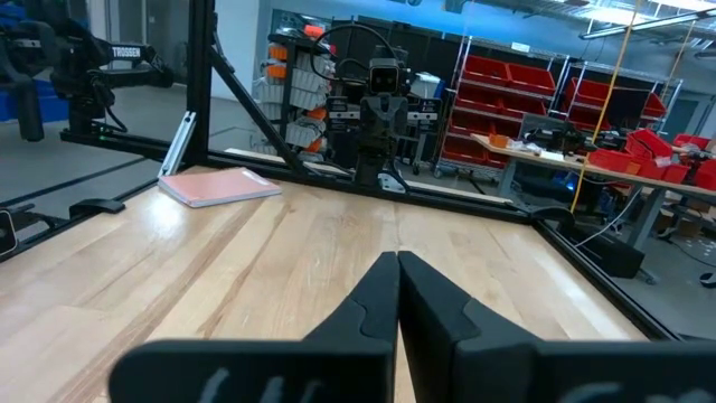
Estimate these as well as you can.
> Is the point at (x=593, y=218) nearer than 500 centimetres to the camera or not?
yes
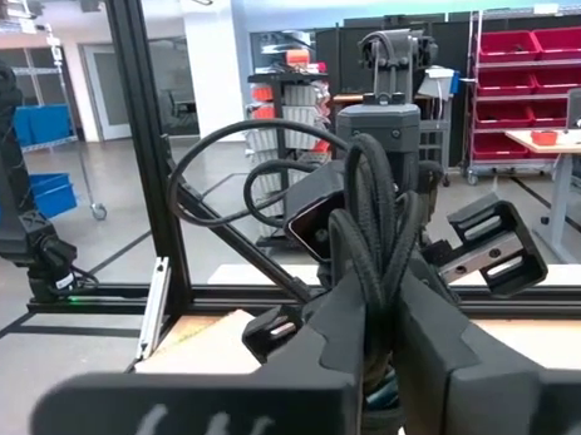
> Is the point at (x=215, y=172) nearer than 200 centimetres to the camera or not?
no
